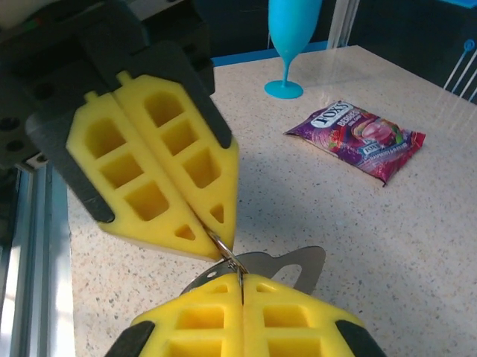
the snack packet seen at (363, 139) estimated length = 15.5 cm
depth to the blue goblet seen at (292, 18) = 44.3 cm
